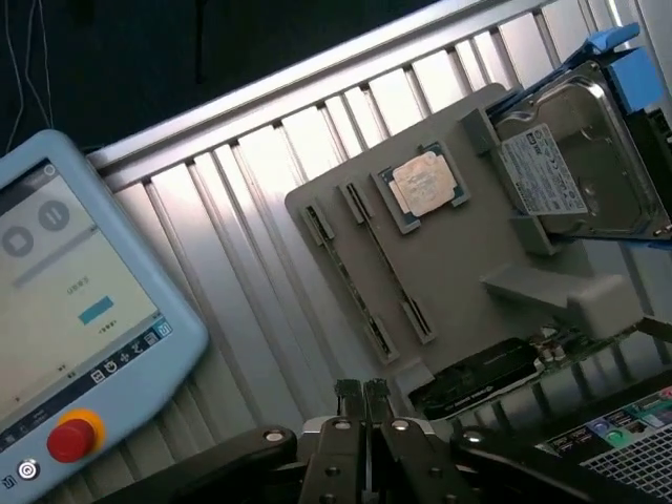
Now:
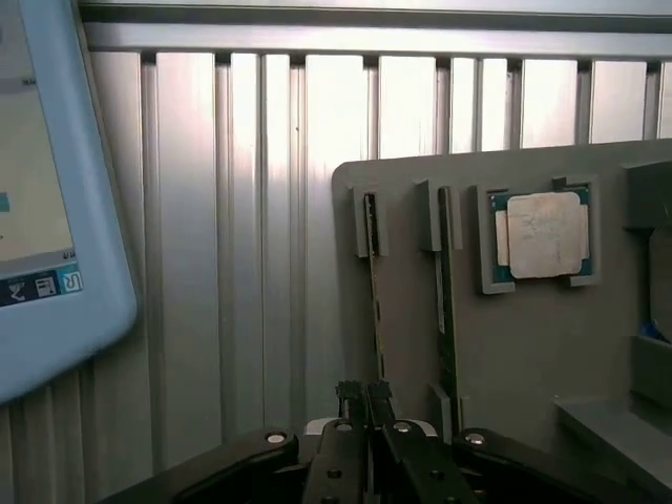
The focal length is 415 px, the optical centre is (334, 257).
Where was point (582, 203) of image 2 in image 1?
[437, 155]
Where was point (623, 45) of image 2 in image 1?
[426, 46]
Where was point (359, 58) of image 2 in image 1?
[270, 126]
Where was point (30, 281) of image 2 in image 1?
[142, 339]
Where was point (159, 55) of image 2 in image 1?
[153, 178]
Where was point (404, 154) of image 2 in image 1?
[321, 172]
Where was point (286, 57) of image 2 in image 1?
[226, 145]
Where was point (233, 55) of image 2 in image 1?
[195, 158]
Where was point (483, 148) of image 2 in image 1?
[368, 146]
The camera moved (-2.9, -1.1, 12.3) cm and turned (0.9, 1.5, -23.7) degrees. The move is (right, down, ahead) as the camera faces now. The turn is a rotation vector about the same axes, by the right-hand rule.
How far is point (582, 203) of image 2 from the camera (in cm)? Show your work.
Match in image 1: (437, 155)
Lens distortion: small
Without the rotation = (437, 155) rotated by (-0.9, -1.5, 23.7) degrees = (456, 210)
Disparity in x = 456 - 582 = -126 px
Pixels from centre = 456 - 334 = 122 px
Depth = (focal length · move right - pixels from centre · move ahead) / disparity = (415 · (-2.9) - 122 · 12.3) / (-126) = (-1203.5 - 1500.6) / (-126) = -2704.1 / (-126) = 21.5 cm
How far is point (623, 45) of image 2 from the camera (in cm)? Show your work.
Match in image 1: (426, 46)
Lens distortion: small
Without the rotation = (426, 46) rotated by (-0.9, -1.5, 23.7) degrees = (489, 107)
Disparity in x = 489 - 623 = -134 px
Pixels from centre = 489 - 334 = 155 px
Depth = (focal length · move right - pixels from centre · move ahead) / disparity = (415 · (-2.9) - 155 · 12.3) / (-134) = (-1203.5 - 1906.5) / (-134) = -3110 / (-134) = 23.2 cm
